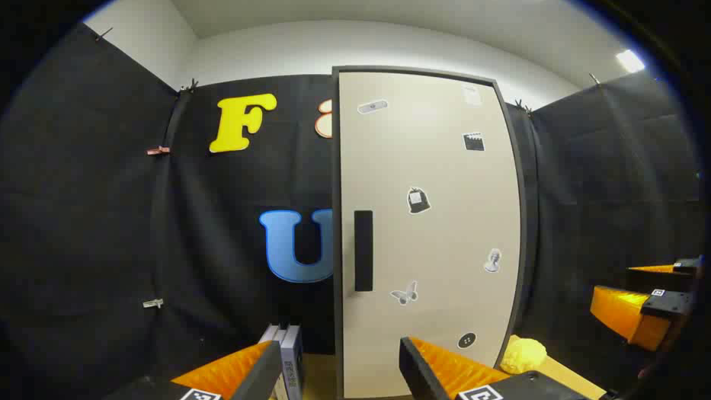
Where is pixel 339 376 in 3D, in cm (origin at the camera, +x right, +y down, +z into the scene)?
(-2.5, 41.8, 38.4)

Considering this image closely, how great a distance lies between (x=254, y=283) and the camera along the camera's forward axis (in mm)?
818

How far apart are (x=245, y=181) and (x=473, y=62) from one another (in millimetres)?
1497

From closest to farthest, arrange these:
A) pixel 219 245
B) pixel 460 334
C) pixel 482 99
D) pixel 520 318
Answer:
1. pixel 460 334
2. pixel 482 99
3. pixel 219 245
4. pixel 520 318

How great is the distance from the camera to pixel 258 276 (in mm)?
827

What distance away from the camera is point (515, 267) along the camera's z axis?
1.285ft

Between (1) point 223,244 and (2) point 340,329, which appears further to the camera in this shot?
(1) point 223,244

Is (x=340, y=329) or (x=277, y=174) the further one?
(x=277, y=174)

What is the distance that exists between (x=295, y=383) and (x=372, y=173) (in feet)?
2.053

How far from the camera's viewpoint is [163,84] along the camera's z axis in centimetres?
73.0

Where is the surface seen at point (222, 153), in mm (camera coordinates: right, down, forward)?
(-541, -234, 891)

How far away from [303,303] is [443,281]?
2.049 feet

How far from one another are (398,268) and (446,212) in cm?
14.0

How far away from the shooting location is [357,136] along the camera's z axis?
0.447 metres

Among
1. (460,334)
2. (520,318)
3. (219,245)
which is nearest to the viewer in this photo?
(460,334)

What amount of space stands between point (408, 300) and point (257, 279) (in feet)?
2.136

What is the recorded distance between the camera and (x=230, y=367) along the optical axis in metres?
0.085

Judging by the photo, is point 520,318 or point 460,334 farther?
point 520,318

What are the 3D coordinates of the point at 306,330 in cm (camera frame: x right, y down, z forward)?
(-18.4, 57.2, 80.7)

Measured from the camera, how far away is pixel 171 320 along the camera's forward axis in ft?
2.291

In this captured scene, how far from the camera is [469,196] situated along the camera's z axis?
0.416m

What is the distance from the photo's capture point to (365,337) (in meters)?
0.389

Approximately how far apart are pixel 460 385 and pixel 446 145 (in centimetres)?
43.8
